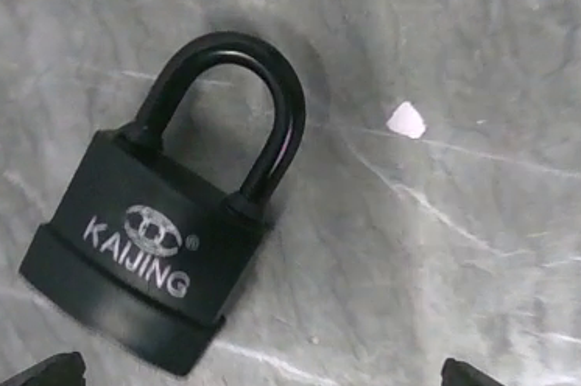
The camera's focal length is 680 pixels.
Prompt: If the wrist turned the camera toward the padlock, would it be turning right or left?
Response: left

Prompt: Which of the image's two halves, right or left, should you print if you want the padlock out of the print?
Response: right

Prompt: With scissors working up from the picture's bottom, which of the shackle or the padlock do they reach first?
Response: the padlock

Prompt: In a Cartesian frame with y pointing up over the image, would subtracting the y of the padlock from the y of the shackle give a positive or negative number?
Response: positive

